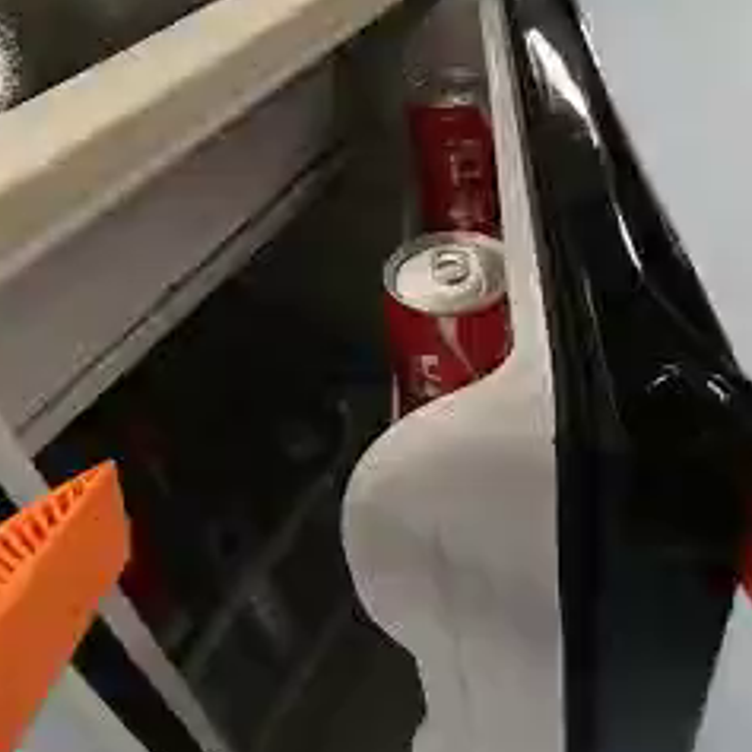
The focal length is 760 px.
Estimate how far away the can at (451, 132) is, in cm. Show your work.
Real size: about 11.6 cm
Edges: (444, 71), (463, 229)
Apparent size = sqrt((463 - 444)^2 + (229 - 71)^2) = 159 px
Depth = focal length * real size / apparent size = 760 * 11.6 / 159 = 55.4 cm
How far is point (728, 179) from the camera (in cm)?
167.9
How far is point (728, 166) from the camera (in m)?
1.720
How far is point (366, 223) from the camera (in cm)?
70.5
